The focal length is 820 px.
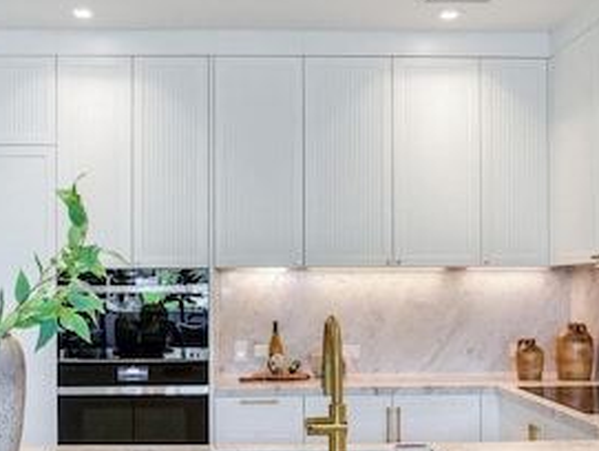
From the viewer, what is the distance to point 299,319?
177 inches

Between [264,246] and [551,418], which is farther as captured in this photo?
[264,246]

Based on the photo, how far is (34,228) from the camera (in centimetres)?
410

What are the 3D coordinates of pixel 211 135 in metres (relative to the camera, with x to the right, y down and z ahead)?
(-0.44, -0.44, 4.17)

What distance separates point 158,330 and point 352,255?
1039mm

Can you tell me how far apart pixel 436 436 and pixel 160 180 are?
6.10 ft

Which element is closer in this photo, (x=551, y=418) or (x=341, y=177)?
(x=551, y=418)

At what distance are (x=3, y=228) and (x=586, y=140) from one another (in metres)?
2.82

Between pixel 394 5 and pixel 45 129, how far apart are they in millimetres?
1794

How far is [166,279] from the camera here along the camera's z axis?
159 inches

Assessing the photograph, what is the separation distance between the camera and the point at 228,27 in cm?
416

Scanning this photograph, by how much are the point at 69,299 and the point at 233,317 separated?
277 centimetres

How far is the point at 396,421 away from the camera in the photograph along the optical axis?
12.8 ft

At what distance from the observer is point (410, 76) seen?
4270 millimetres

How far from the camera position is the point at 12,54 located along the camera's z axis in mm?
4164

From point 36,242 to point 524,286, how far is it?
2.61 meters

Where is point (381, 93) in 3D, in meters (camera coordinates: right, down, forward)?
(0.41, -0.66, 4.25)

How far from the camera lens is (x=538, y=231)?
14.0 feet

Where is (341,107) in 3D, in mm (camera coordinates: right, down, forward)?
(209, -587, 4228)

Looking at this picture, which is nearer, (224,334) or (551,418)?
(551,418)

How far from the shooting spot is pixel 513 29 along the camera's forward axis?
4.27 meters
